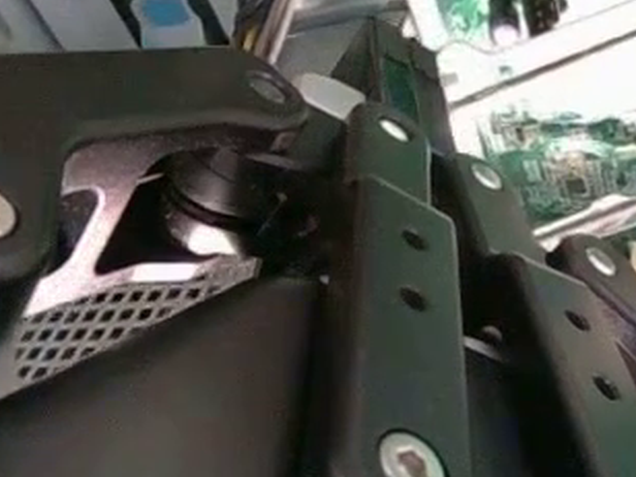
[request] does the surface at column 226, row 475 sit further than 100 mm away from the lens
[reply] no
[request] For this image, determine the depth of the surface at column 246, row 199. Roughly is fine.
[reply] about 118 mm
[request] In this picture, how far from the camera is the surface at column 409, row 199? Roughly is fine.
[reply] about 106 mm
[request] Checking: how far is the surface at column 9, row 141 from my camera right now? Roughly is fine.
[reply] about 85 mm
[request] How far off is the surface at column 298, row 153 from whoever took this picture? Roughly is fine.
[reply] about 121 mm
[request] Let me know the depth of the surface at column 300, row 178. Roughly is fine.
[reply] about 118 mm
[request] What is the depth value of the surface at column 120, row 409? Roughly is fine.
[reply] about 69 mm
